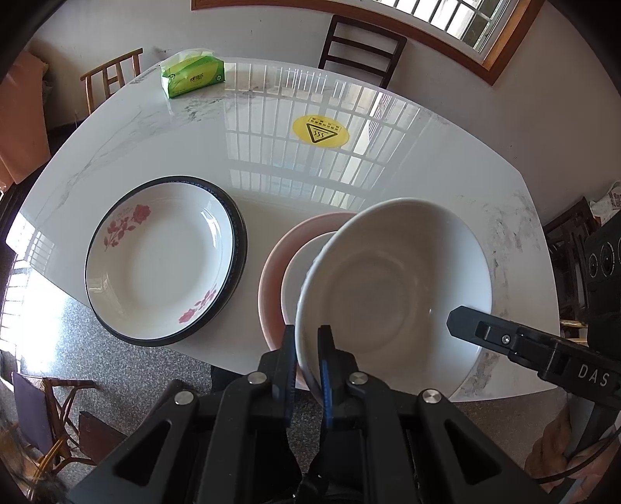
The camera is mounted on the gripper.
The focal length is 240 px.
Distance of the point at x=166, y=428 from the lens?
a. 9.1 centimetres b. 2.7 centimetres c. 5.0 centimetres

c

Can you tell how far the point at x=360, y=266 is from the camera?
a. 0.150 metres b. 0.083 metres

a

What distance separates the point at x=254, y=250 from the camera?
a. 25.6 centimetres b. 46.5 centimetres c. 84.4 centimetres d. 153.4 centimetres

a

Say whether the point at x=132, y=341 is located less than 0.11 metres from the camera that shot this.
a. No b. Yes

a

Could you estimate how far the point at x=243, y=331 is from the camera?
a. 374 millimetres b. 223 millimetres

b

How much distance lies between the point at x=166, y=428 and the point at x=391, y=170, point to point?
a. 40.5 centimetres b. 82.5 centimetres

a

